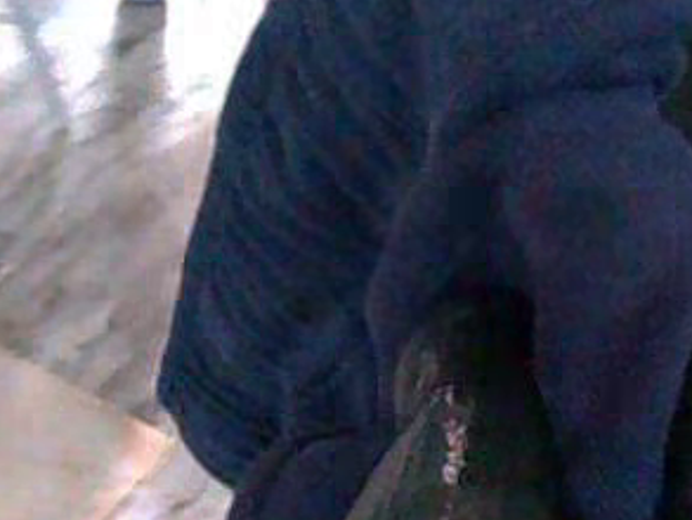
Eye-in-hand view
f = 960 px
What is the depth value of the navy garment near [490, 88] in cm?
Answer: 8.1cm.
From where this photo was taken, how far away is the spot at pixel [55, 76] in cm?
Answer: 131.5cm.
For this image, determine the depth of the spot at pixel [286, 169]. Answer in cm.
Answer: 14.0cm.
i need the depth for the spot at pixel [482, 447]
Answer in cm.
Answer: 6.2cm.
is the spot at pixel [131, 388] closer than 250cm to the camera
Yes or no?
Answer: Yes.
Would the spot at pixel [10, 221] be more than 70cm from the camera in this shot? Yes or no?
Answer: Yes.
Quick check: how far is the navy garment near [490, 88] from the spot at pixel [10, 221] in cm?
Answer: 119.7cm.
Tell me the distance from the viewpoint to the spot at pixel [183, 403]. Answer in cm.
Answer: 16.9cm.
